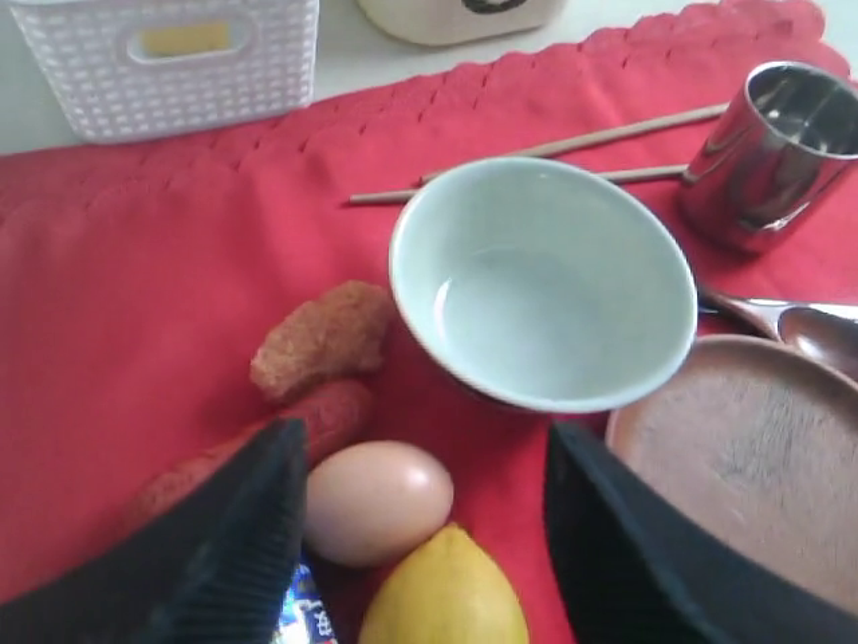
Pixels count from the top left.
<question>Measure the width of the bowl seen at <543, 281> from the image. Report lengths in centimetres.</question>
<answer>12.7 cm</answer>
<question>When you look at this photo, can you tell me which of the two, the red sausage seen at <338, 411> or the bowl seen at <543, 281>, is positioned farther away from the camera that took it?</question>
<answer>the bowl</answer>
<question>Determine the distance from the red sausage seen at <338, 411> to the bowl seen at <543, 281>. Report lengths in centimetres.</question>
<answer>12.5 cm</answer>
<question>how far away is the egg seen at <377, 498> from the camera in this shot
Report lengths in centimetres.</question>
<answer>22.7 cm</answer>
